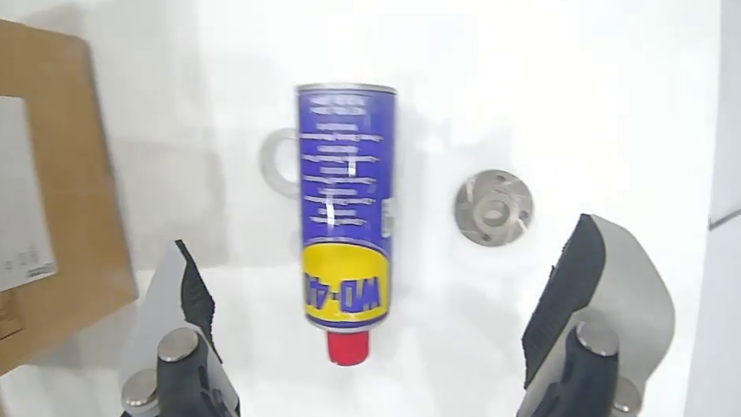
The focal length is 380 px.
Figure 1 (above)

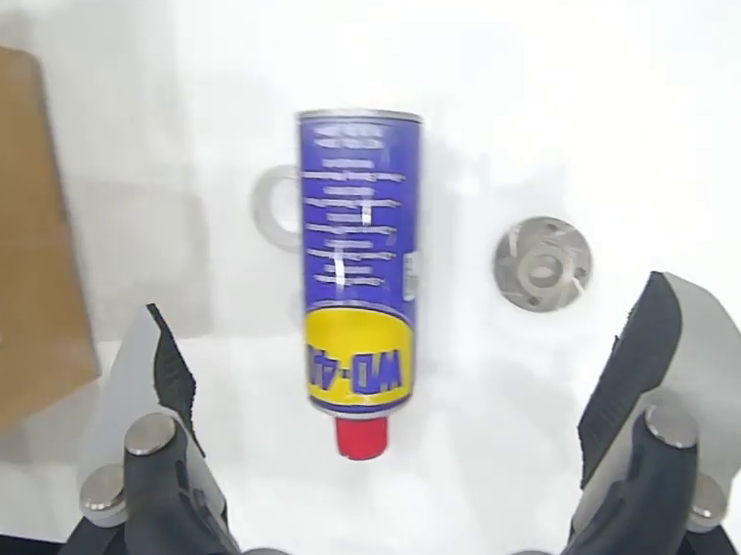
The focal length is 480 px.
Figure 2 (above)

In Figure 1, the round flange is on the right.
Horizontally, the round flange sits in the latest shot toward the right.
